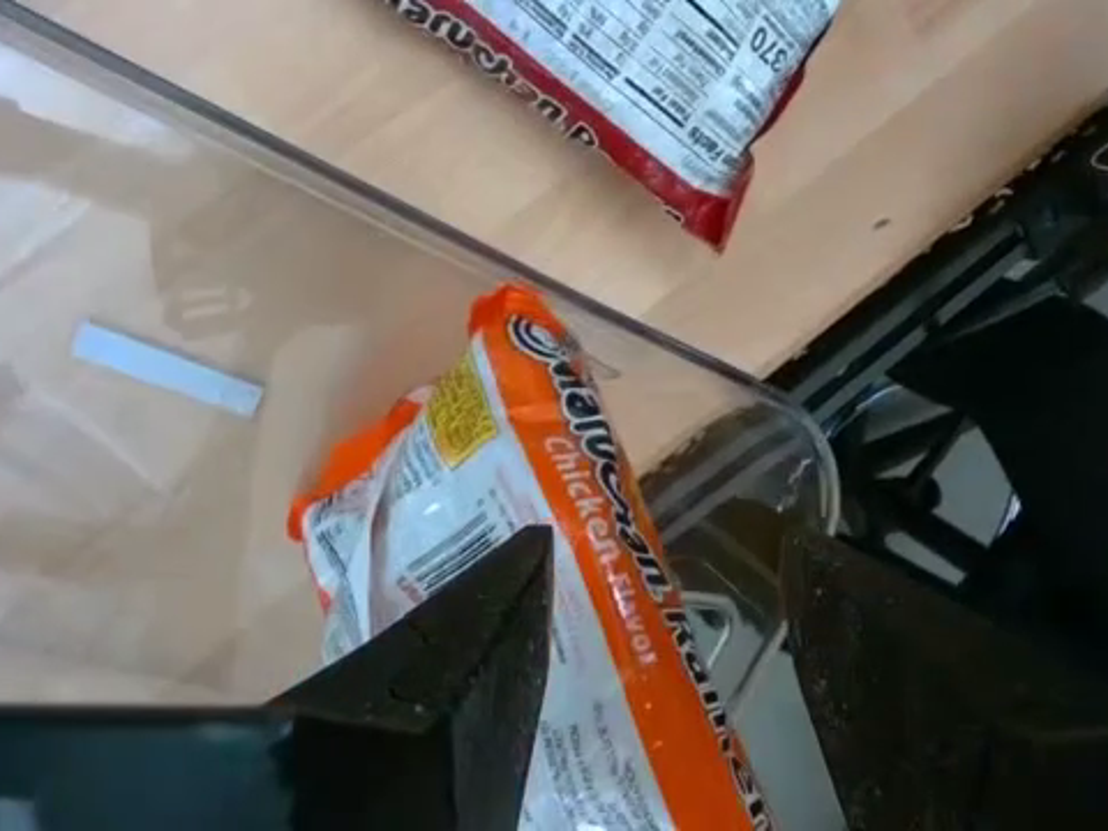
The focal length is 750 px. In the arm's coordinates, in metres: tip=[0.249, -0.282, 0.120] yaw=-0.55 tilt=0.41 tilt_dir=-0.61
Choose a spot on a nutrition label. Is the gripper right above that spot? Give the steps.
Nutrition label: pixel (684, 65)
Going straight down, the gripper lands at: (452, 337)
Error right in the image ≈ 0.054 m
Error up in the image ≈ 0.073 m
Image right, in the arm's axes = (cos(yaw), sin(yaw)) = (cos(-0.55), sin(-0.55)) = (0.853, -0.523)
Image up, in the arm's axes = (-sin(yaw), cos(yaw)) = (0.523, 0.853)
Move = error right × image right + error up × image up = 0.054 × (0.853, -0.523) + 0.073 × (0.523, 0.853) = (0.084, 0.034) m
New position = tip + move = (0.249, -0.282) + (0.084, 0.034) = (0.333, -0.248) m
Length of the move = √(0.084² + 0.034²) = 0.091 m
Lined up (within 0.02 m)? 0.091 ≥ 0.02, so no
